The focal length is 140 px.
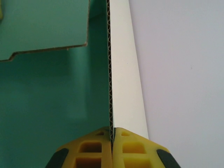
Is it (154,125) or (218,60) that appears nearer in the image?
(218,60)

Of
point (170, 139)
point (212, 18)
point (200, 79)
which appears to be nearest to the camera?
point (212, 18)

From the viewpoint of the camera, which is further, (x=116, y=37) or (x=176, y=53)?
(x=176, y=53)

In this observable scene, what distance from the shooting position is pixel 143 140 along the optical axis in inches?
2.81

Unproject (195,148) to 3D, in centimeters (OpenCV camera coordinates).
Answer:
(31.2, 24.3, 51.0)

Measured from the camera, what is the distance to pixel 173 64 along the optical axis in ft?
1.49

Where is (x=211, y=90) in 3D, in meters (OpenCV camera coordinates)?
(0.308, 0.021, 0.422)

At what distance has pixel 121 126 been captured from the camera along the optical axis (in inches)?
13.73

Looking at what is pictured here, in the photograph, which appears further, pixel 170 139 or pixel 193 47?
pixel 170 139

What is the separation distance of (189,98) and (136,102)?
18.2 centimetres

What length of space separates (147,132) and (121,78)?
32.8 centimetres

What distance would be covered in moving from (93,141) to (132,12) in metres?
0.49

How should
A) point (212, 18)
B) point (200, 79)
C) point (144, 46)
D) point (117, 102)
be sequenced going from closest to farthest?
point (117, 102) < point (212, 18) < point (200, 79) < point (144, 46)

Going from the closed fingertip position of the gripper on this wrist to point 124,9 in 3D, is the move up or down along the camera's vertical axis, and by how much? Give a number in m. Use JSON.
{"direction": "up", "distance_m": 0.262}

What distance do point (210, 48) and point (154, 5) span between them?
21.6 cm

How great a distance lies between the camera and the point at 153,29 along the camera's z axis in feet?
1.48

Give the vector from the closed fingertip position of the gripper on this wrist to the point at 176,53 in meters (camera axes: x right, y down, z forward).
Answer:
(0.204, -0.133, 0.346)

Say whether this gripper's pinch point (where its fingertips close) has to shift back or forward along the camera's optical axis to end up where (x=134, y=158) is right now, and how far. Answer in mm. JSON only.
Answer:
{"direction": "back", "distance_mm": 35}

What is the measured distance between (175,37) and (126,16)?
16.8 centimetres

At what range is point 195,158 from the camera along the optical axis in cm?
52.6

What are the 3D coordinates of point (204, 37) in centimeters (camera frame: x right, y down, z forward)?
(26.6, -13.5, 39.2)

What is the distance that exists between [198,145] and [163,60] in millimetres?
343

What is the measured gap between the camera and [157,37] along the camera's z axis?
45.4cm

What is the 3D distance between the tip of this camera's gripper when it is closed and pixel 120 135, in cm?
1.6

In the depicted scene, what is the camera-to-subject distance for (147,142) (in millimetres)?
70

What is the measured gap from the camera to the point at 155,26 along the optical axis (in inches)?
17.63

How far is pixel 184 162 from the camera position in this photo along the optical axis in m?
0.55
